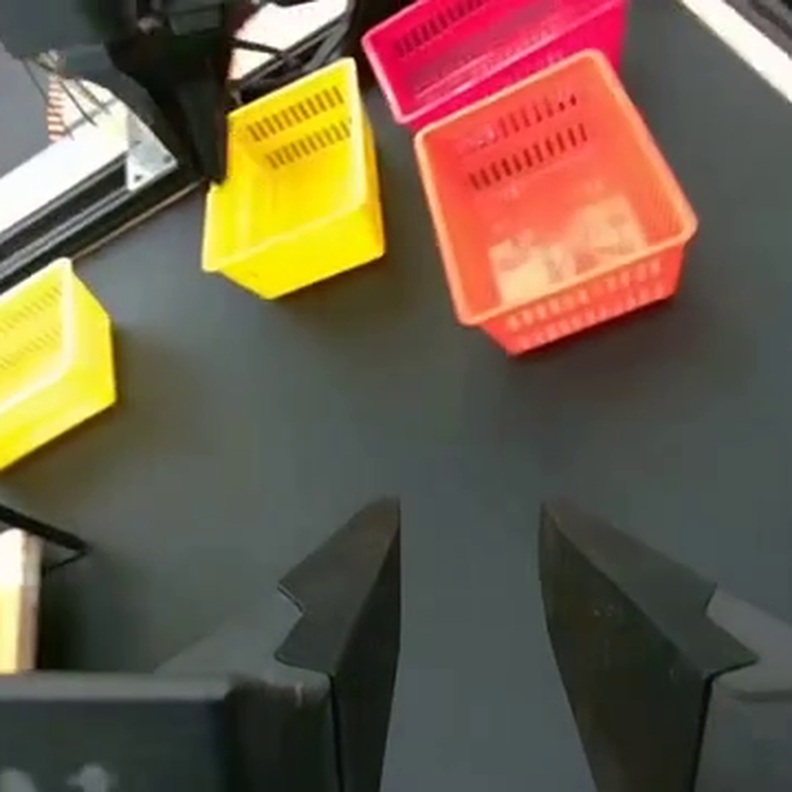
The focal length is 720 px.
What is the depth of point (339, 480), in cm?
38.8
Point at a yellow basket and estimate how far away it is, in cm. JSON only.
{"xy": [284, 168], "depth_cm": 53.5}
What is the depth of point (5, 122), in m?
2.745
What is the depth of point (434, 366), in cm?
39.9
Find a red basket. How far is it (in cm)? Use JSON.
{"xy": [559, 207], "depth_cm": 41.7}
